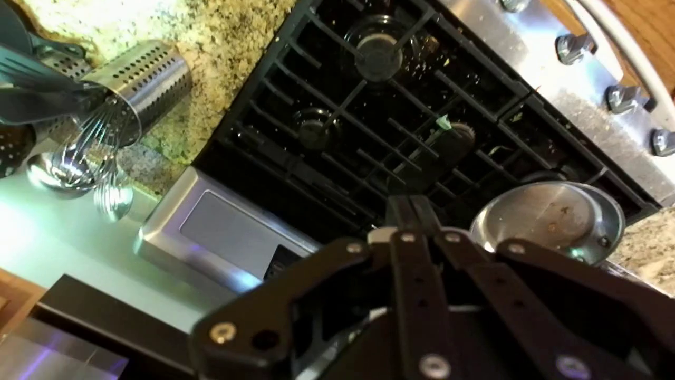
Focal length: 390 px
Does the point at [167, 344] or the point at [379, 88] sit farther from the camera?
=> point at [379, 88]
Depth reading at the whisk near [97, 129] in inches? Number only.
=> 24.5
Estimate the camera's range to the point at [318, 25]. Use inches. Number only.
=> 24.8
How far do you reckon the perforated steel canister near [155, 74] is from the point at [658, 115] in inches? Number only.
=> 35.2
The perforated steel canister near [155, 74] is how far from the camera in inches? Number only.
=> 25.9
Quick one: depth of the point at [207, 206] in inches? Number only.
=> 28.2
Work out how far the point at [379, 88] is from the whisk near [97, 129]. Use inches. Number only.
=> 18.6
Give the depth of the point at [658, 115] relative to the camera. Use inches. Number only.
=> 27.7
